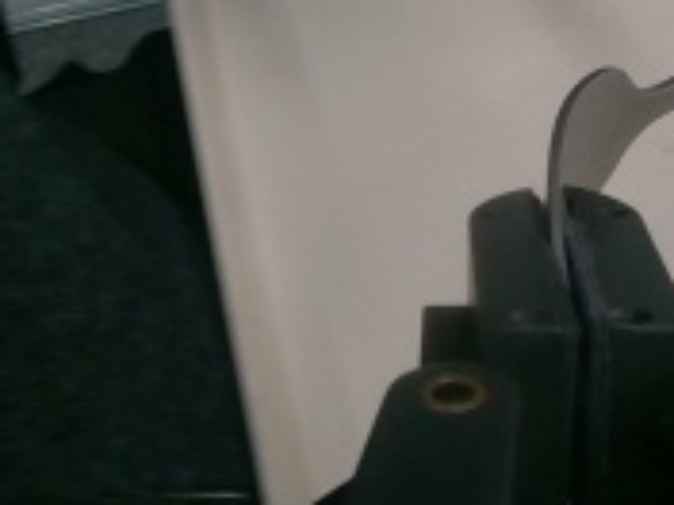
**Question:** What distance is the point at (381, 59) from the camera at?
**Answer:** I'd estimate 270 millimetres.

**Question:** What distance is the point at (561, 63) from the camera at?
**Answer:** I'd estimate 260 millimetres.

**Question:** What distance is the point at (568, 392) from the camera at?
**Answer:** I'd estimate 78 millimetres.

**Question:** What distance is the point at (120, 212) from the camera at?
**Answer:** I'd estimate 241 millimetres.

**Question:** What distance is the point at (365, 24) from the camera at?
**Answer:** I'd estimate 280 millimetres.

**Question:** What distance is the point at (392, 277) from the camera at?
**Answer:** I'd estimate 226 millimetres.

